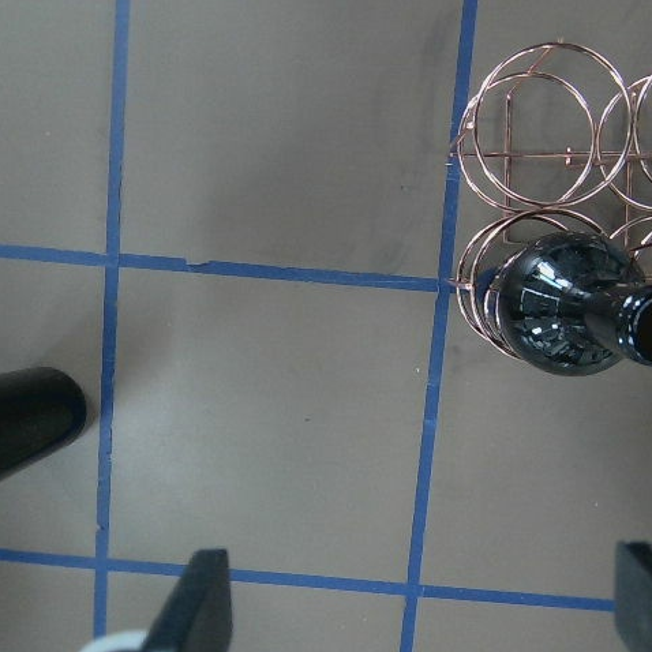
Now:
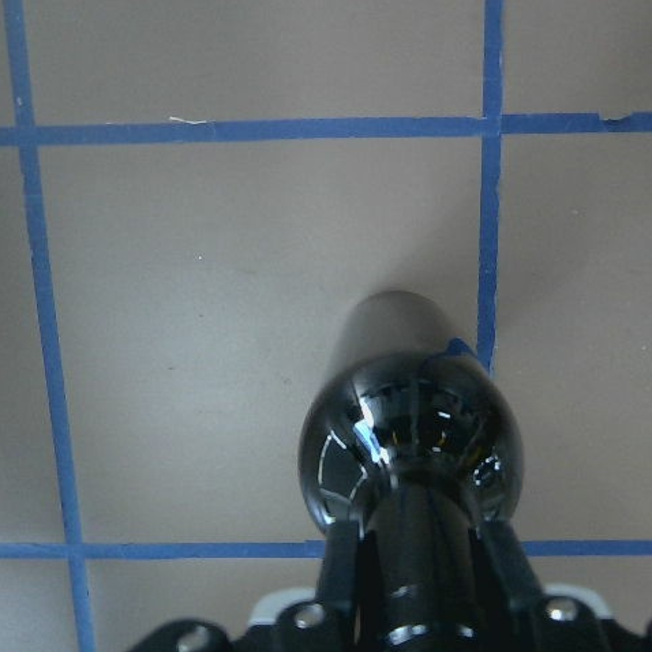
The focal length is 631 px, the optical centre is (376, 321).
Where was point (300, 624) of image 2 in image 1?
on the gripper
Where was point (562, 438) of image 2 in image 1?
[161, 486]
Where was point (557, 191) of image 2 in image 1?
[157, 309]
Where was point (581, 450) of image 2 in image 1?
[175, 496]
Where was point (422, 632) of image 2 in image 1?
out of view
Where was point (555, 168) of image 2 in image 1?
[156, 293]
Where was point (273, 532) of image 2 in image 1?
out of view
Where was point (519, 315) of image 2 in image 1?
[129, 393]
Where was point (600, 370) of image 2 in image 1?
[188, 438]
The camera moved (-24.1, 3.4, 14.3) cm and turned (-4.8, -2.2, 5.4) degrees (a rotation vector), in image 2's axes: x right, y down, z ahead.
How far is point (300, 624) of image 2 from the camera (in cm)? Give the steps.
Match in image 1: it moves with the camera, so can't triangulate
Estimated depth ≈ 11.0 cm
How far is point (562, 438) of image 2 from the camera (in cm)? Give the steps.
Match in image 1: (161, 486)
Lens distortion: small
Corrected for the turn = (161, 486) rotated by (4.8, 2.2, -5.4) degrees = (205, 447)
Disparity in x = 205 − 562 = -357 px
Pixels from centre = 205 − 376 = -171 px
Depth = (focal length × move right − pixels from centre × move ahead) ÷ disparity = (631 × (-24.1) − (-171) × 14.3) ÷ (-357) = (-15207.1 − (-2445.3)) ÷ (-357) = -12761.8 ÷ (-357) = 35.7 cm
